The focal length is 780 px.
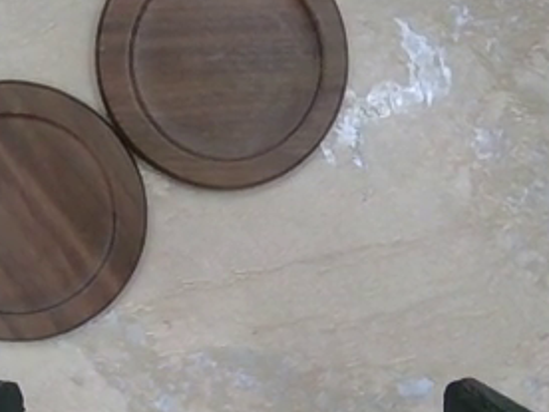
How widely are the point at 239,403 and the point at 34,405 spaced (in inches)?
3.06

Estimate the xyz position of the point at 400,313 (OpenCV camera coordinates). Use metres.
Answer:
(0.050, 0.043, 0.311)

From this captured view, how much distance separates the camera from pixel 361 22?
0.985ft

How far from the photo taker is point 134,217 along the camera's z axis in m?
0.278

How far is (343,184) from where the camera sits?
0.302m

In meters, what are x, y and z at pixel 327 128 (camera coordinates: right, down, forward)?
(0.019, -0.027, 0.292)

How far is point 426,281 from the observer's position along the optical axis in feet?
1.026

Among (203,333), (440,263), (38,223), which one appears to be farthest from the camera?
(440,263)

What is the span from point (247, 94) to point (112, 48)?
4.9 centimetres

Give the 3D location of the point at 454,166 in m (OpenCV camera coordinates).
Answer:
(0.070, -0.015, 0.312)

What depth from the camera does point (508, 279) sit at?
1.053ft

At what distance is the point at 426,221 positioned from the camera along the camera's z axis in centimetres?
31.1

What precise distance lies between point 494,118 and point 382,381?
0.367 ft

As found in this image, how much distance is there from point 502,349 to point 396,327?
0.048m

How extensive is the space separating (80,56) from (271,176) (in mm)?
79

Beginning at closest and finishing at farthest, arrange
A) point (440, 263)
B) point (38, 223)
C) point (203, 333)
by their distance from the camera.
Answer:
point (38, 223) < point (203, 333) < point (440, 263)

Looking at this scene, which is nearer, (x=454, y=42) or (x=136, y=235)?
(x=136, y=235)

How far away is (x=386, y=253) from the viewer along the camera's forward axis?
30.8cm

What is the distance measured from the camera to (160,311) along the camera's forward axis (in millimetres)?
288

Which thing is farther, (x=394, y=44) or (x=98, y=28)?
(x=394, y=44)

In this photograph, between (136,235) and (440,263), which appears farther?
(440,263)

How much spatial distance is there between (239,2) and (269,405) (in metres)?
0.149

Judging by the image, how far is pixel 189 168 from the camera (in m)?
0.281
